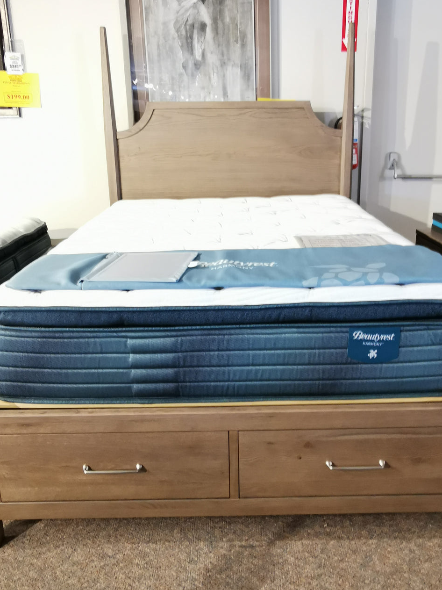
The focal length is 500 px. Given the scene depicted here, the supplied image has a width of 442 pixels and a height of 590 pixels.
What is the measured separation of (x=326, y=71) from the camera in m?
2.66

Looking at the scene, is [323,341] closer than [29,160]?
Yes

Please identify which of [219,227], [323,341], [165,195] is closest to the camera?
[323,341]

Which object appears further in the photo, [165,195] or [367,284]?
[165,195]

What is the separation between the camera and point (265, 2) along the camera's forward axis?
256 cm

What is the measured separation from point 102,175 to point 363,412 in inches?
86.3

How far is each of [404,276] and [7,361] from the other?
38.5 inches

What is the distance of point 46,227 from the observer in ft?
9.04

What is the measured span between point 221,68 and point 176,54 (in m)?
0.25

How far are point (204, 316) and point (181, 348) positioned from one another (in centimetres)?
9

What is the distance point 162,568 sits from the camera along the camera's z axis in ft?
4.10

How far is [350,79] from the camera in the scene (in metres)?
2.47

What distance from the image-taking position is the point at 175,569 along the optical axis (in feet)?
4.08

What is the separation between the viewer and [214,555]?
50.5 inches

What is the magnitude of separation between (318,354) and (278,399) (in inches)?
6.2

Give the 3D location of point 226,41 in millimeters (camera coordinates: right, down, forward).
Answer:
(29, -1358, 2608)

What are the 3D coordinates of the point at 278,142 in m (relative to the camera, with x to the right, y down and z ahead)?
(0.31, -0.82, 2.62)

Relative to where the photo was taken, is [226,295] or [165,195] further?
[165,195]

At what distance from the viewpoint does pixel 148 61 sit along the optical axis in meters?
2.66

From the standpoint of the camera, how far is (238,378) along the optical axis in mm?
1208

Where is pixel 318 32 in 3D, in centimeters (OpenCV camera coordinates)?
(53, -141, 261)

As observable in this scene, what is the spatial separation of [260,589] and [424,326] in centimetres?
72

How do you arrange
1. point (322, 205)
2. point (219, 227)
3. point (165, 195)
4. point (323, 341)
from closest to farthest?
point (323, 341) → point (219, 227) → point (322, 205) → point (165, 195)
